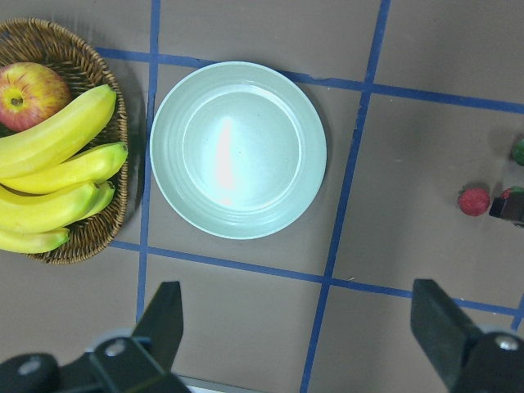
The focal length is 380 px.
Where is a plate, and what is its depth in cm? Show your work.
Pixel: (237, 146)
Edge pixels: (238, 61), (238, 238)
Apparent size = 238 − 61 = 177 px
Real size ≈ 19.7 cm
Distance from the camera = focal length × real size ÷ apparent size = 380 × 19.7 ÷ 177 = 42.3 cm
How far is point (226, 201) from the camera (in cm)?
45.6
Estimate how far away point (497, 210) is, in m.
0.391
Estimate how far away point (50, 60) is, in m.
0.431
